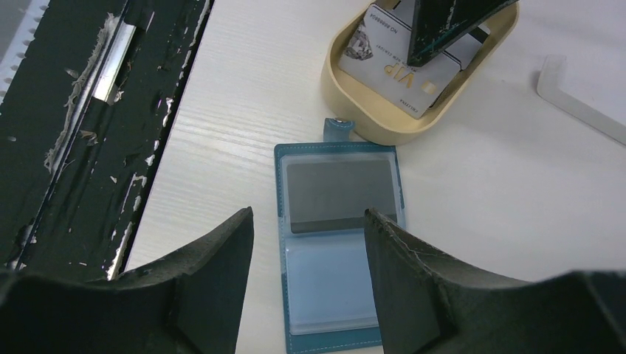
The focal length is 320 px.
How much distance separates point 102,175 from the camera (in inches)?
9.23

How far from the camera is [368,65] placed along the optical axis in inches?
10.54

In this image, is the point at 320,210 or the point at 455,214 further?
the point at 455,214

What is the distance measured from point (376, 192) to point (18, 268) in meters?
0.258

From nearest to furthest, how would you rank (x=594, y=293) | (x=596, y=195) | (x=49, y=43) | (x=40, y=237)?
1. (x=594, y=293)
2. (x=40, y=237)
3. (x=49, y=43)
4. (x=596, y=195)

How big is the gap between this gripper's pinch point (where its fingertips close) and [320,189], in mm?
102

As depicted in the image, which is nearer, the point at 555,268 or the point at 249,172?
the point at 249,172

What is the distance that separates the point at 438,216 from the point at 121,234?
24.8cm

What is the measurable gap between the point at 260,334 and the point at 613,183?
0.351m

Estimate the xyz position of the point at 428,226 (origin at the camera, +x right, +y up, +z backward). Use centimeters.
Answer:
(9.8, -4.1, -26.6)

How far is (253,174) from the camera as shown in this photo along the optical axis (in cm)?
25.3

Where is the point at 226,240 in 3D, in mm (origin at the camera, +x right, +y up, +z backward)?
(-27, -20, -102)

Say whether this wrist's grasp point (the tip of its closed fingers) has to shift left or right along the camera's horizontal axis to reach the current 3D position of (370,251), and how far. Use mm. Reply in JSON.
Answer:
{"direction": "right", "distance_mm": 26}

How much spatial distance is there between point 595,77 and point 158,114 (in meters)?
0.403

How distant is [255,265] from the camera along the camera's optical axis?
239 millimetres

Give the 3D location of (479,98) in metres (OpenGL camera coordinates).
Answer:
(0.158, 0.075, -0.299)

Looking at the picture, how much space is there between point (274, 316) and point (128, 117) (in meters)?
0.189

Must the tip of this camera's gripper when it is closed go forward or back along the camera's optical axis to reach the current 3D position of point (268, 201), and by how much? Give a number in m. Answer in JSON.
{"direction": "forward", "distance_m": 0.101}

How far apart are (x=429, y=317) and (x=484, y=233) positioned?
0.239 meters

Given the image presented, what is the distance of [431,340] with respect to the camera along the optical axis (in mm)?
67

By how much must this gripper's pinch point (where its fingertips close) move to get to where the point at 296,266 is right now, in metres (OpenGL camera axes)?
(-0.009, -0.048, -0.084)

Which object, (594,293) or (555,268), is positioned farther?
(555,268)

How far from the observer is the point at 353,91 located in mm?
267

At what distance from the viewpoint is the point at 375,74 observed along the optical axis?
268 millimetres

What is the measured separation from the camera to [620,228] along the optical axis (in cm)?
29.4

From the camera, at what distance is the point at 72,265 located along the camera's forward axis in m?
0.220

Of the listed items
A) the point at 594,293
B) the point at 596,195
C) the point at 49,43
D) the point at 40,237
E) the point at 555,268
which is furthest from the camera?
the point at 596,195
